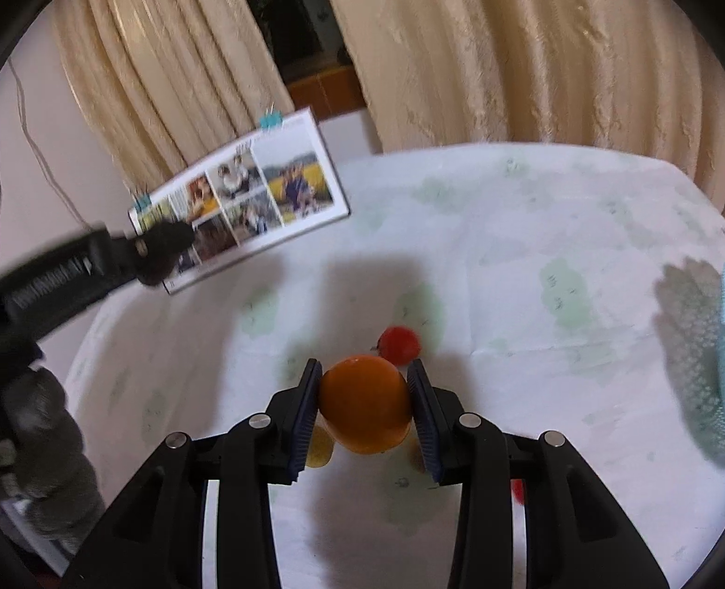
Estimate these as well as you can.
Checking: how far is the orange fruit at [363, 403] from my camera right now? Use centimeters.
9.4

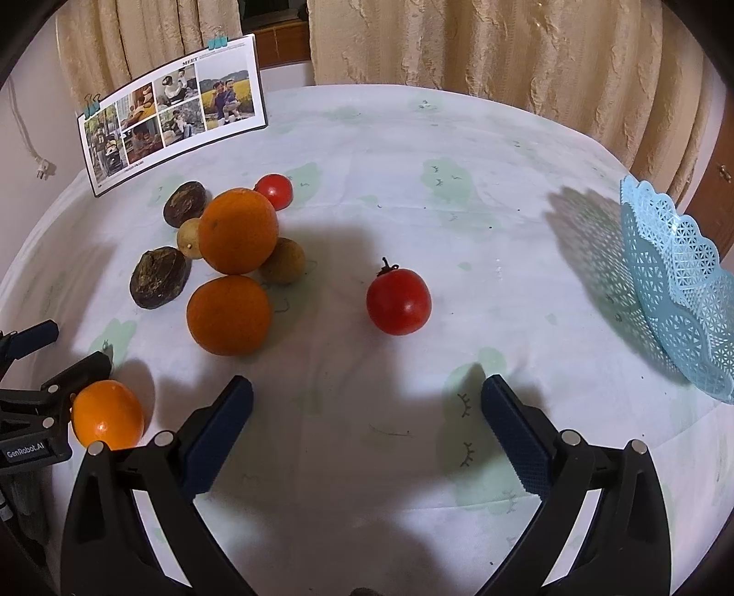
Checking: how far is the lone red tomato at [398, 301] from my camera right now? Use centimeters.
11.2

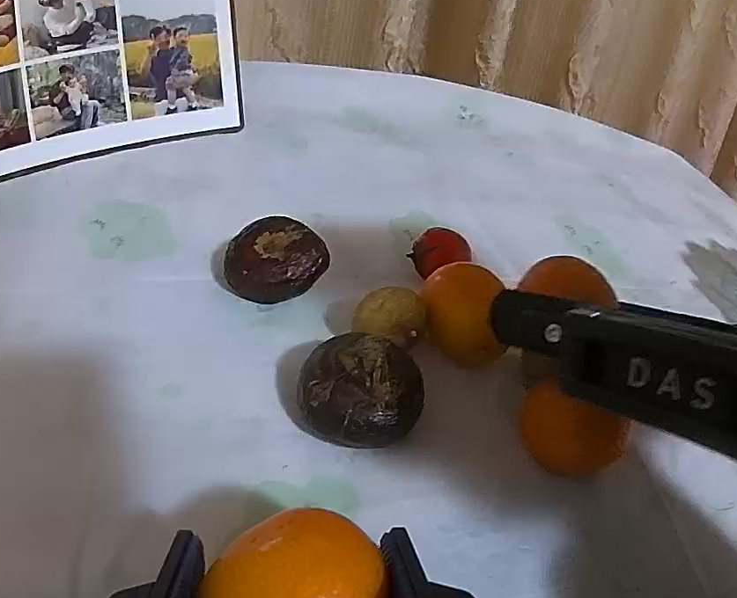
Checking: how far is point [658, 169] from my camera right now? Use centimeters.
54.5

